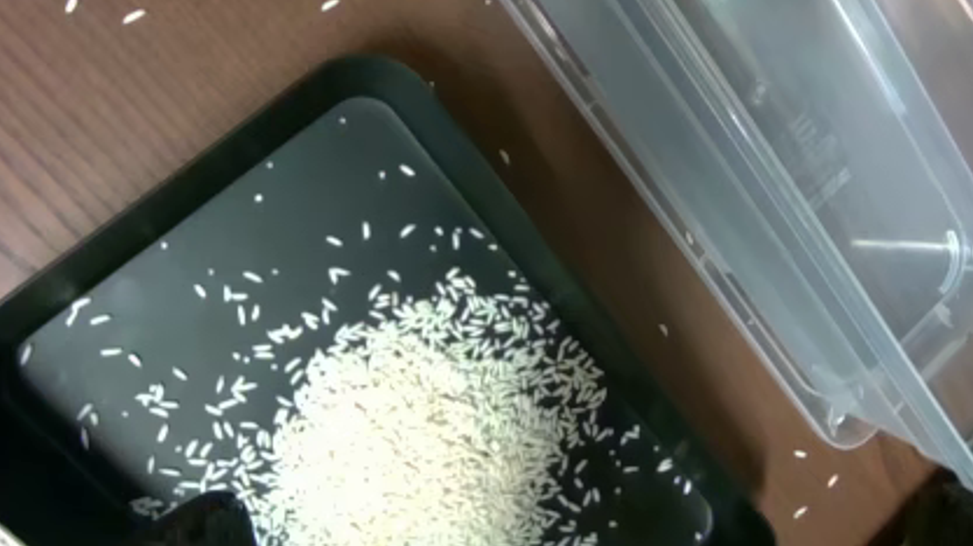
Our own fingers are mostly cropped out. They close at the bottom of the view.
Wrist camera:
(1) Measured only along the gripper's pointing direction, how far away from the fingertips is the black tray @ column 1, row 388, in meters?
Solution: 0.14 m
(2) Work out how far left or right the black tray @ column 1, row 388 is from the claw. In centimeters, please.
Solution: Left 20 cm
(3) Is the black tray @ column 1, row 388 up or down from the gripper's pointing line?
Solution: Down
